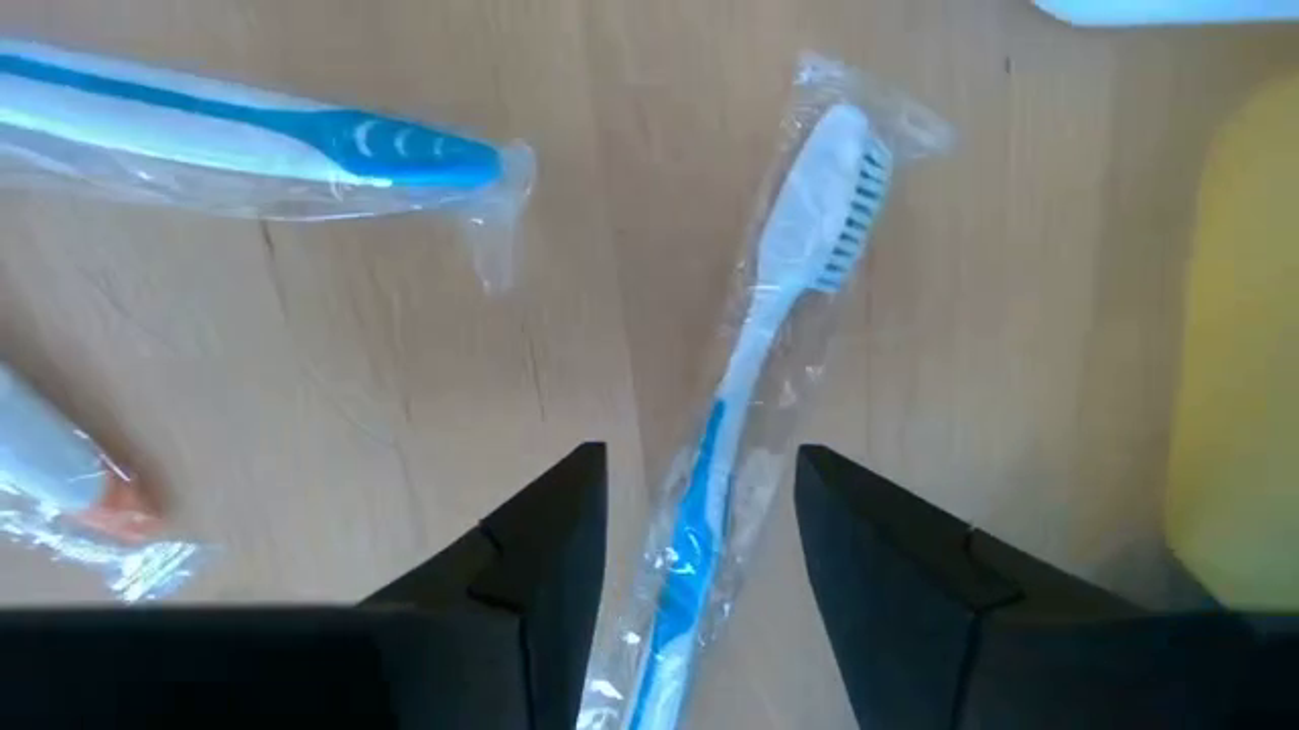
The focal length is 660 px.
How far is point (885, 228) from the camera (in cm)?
12.2
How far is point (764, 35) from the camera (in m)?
0.108
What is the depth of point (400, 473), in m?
0.129
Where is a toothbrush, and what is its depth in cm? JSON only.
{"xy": [827, 203], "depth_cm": 11.9}
